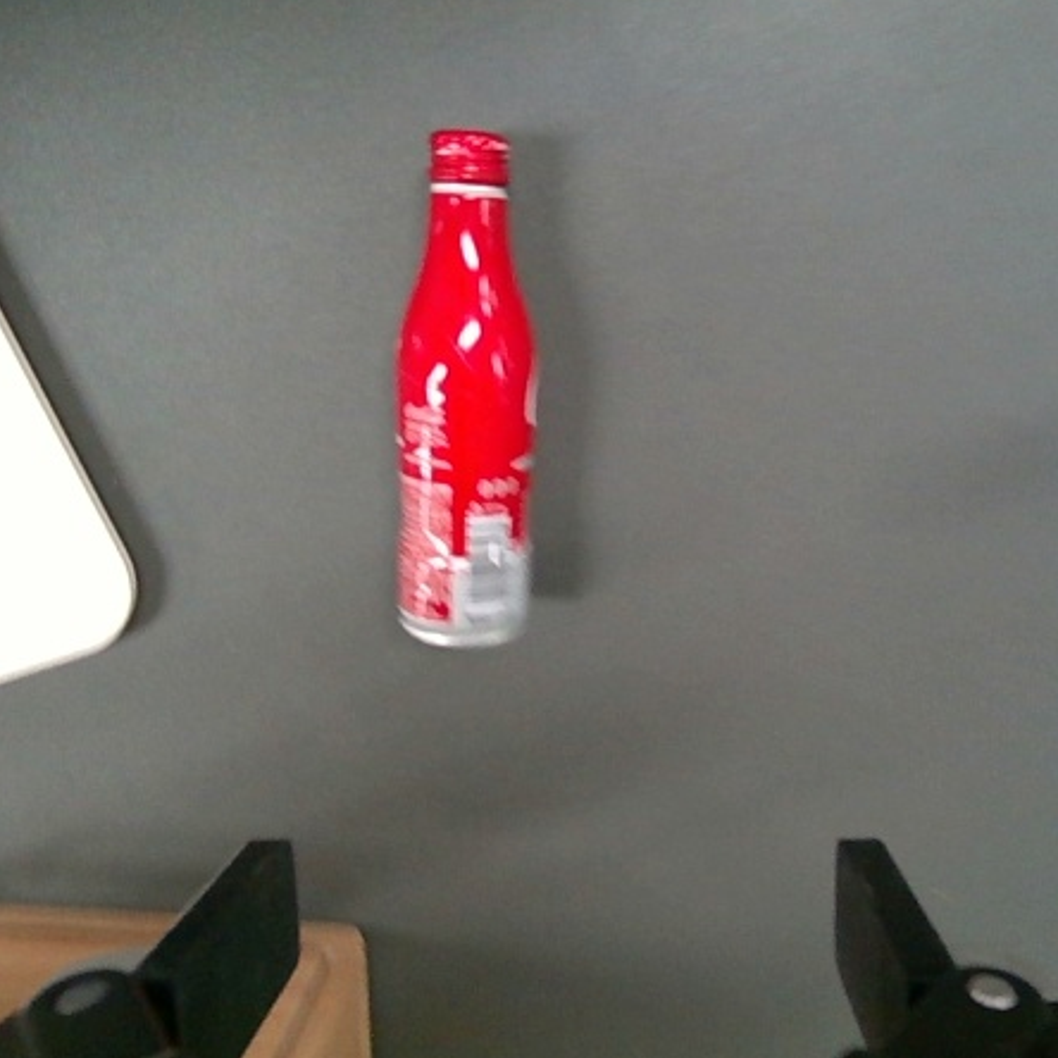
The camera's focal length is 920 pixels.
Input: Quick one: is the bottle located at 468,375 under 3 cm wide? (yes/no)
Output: No.
